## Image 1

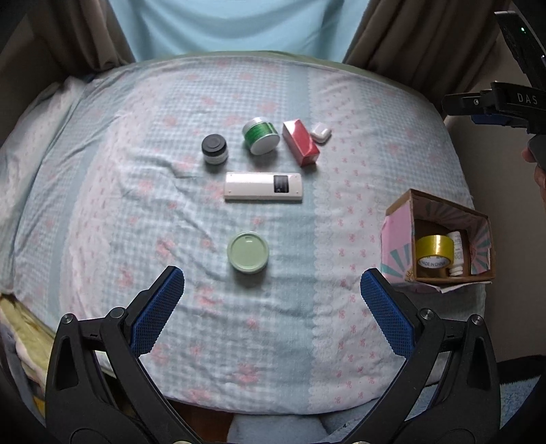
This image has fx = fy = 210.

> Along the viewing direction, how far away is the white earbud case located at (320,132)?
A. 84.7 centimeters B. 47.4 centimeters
B
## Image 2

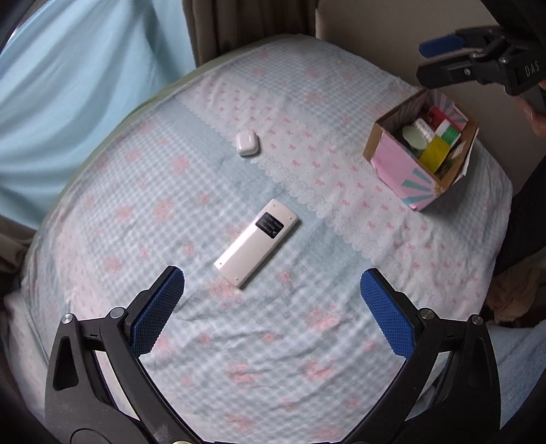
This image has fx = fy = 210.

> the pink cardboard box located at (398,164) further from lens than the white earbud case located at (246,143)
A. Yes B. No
B
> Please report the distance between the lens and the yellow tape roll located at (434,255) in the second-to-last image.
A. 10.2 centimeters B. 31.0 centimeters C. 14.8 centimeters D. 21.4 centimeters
B
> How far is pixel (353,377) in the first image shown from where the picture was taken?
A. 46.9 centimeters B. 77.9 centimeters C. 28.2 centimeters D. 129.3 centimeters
C
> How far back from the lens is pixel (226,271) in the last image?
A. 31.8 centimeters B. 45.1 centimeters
A
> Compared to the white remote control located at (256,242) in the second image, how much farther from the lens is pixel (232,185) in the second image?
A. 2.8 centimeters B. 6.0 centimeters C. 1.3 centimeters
B
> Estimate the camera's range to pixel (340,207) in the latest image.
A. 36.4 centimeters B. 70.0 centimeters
A
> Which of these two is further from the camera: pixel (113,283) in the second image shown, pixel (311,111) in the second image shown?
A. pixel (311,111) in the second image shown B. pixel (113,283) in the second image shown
A
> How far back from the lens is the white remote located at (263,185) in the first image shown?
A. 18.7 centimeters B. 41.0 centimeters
B
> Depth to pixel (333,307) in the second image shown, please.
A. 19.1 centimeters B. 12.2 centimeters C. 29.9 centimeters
C
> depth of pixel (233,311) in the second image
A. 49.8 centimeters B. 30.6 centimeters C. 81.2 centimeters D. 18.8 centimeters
B
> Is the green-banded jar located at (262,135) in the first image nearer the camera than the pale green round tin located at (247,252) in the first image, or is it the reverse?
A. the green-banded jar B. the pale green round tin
B
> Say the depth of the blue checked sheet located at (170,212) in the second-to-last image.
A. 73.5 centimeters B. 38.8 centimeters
B
